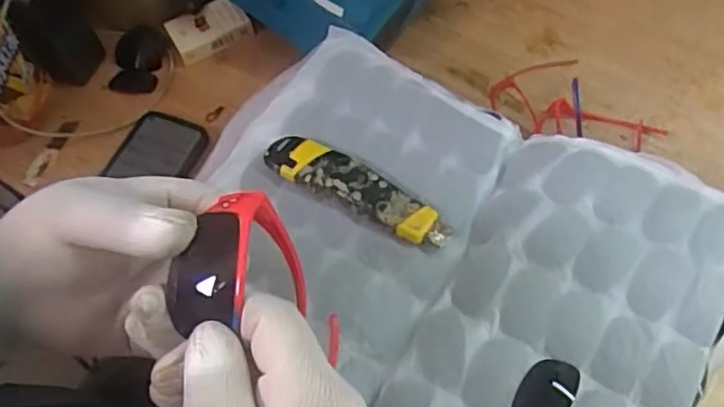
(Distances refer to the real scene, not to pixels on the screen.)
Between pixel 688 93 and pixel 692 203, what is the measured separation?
0.25m

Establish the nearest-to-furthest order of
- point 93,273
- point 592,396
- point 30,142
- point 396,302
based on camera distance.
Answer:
point 93,273
point 592,396
point 396,302
point 30,142

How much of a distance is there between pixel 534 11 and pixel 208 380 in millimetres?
641

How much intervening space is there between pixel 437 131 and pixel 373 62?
86mm

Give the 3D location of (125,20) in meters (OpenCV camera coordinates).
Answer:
(-0.274, -0.212, 0.755)

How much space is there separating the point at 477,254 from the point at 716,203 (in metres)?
0.18

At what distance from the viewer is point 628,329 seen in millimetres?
443

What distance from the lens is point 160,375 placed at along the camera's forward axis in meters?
0.27

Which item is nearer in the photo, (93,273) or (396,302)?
(93,273)

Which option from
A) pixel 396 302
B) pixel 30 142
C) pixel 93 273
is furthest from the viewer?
pixel 30 142

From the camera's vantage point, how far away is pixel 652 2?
72.9 centimetres

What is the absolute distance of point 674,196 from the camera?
48.4 cm

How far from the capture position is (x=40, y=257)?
0.28 m

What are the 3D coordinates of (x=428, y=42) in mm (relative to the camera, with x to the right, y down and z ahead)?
(73, -178, 721)

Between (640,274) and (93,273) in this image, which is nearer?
(93,273)

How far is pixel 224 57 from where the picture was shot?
2.388 feet

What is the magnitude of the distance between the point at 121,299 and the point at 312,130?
27.2cm

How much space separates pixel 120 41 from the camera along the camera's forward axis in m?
0.76

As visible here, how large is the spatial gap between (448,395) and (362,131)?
0.23 m

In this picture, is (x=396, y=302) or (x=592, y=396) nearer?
(x=592, y=396)

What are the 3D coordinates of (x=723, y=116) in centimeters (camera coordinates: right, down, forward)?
(37.3, -9.0, 67.2)

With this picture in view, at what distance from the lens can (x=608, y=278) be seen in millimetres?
458

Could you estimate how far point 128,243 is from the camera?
0.870 ft
